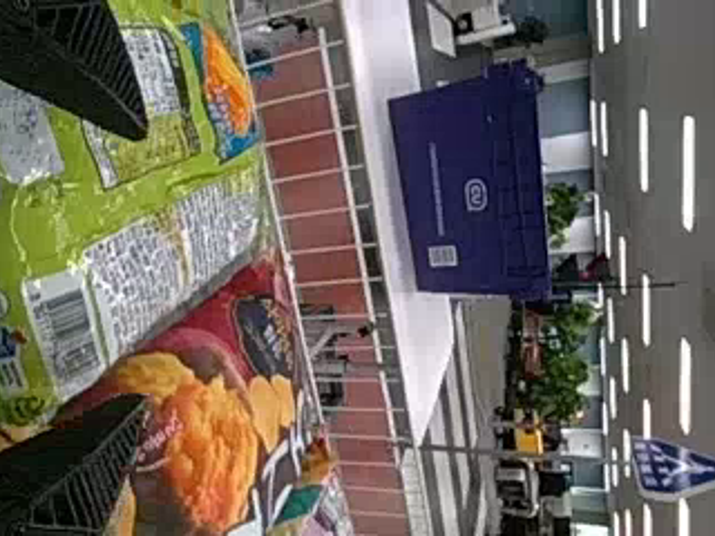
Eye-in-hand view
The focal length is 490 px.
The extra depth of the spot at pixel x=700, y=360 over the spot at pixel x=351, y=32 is 4.544 m.
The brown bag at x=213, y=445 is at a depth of 0.220 m.
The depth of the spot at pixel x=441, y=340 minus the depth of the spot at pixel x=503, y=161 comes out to 0.429 m.
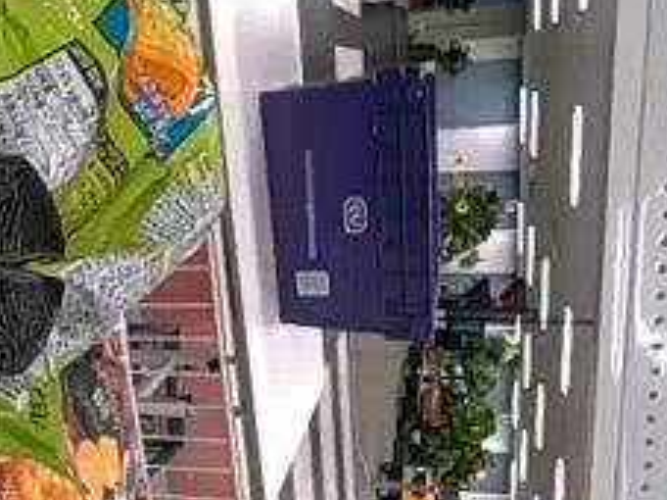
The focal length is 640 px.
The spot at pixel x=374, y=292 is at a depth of 1.311 m.
